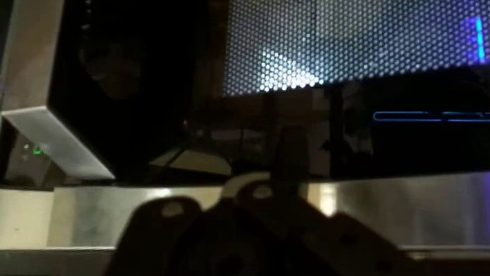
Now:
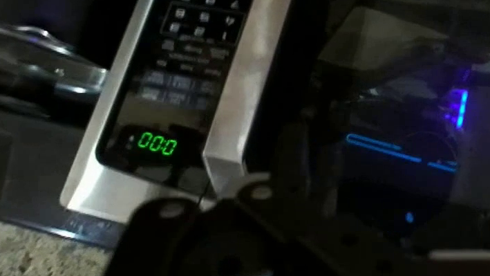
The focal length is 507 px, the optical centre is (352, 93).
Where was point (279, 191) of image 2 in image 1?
on the gripper
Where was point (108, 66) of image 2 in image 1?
hidden
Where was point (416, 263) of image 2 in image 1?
on the gripper
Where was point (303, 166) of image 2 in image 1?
on the gripper
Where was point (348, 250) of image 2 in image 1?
on the gripper
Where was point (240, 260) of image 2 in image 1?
on the gripper
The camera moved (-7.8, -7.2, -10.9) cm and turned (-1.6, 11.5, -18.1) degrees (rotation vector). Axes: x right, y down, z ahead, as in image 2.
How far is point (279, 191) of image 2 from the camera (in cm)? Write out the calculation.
Match in image 1: it moves with the camera, so can't triangulate
Depth ~ 11.8 cm
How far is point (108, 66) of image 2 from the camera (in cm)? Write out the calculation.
Match in image 1: hidden, so can't triangulate
Depth ~ 49.1 cm
